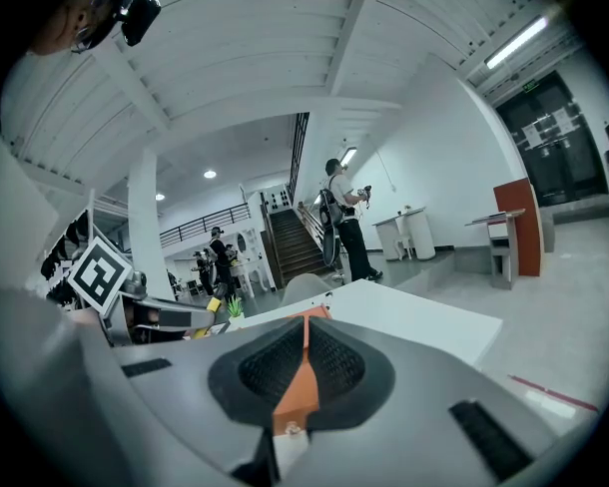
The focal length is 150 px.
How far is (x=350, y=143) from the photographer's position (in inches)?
118.69

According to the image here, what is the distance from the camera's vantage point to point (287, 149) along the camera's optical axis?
22.510 ft

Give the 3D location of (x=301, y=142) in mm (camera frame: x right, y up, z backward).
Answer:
(-94, 2634, -3495)

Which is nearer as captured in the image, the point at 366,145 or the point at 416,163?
the point at 416,163

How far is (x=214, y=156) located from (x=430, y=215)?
7.882 metres

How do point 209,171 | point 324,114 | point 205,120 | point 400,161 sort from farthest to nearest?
point 209,171 > point 400,161 > point 324,114 > point 205,120

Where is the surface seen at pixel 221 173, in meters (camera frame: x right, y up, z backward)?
(-4.162, 3.519, -6.601)

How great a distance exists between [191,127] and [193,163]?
5.965m

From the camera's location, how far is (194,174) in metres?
6.124

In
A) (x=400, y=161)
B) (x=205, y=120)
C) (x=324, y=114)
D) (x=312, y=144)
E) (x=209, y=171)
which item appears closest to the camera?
(x=205, y=120)

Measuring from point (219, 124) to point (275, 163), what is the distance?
20.986ft

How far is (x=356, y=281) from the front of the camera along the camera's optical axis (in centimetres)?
71.5

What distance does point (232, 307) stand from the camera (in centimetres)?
57.3

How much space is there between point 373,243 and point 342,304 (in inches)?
145.83

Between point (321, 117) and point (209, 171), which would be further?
point (209, 171)

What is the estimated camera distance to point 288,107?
59.03 inches

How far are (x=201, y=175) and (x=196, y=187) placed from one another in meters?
0.660

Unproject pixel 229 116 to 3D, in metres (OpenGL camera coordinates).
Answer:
(-0.878, 1.482, -1.342)

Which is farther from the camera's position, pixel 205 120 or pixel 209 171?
pixel 209 171

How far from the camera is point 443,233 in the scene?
72.33 inches

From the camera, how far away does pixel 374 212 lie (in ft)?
11.219

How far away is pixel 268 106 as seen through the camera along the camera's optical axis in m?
1.400

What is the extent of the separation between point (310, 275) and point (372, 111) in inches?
118.80
